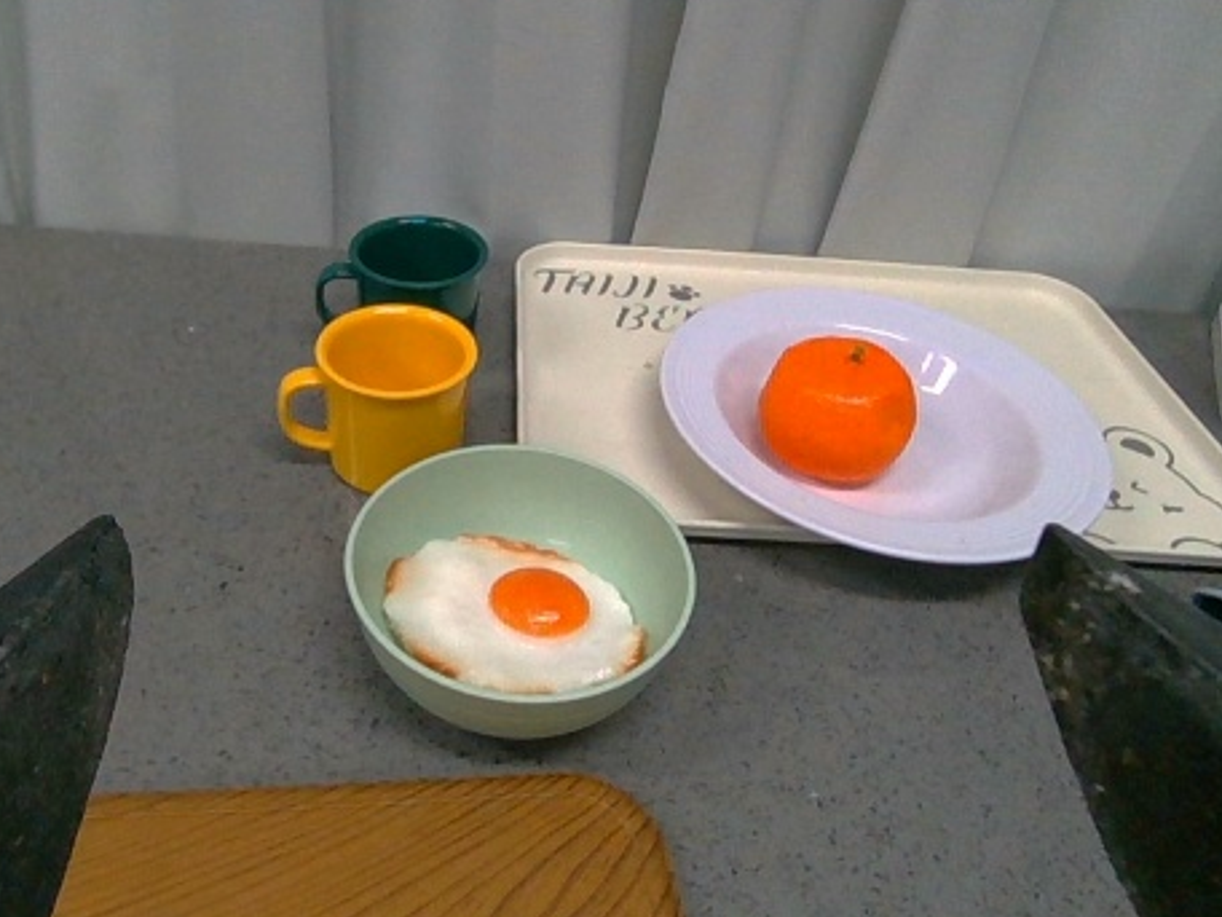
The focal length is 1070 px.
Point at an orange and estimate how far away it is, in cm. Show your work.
Pixel: (837, 406)
Opposite edges: (764, 384), (911, 433)
Span in the image = √((911 - 764)² + (433 - 384)²) = 155 px
Physical span ≈ 7.3 cm
Depth = focal length · physical span / span in the image = 1070 · 7.3 / 155 = 50.4 cm
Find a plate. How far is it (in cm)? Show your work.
Pixel: (1003, 459)
Opposite edges: (662, 359), (1107, 490)
Span in the image = √((1107 - 662)² + (490 - 359)²) = 464 px
Physical span ≈ 22.7 cm
Depth = focal length · physical span / span in the image = 1070 · 22.7 / 464 = 52.3 cm
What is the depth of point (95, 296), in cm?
67.2
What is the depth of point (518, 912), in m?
0.34
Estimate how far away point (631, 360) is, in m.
0.63
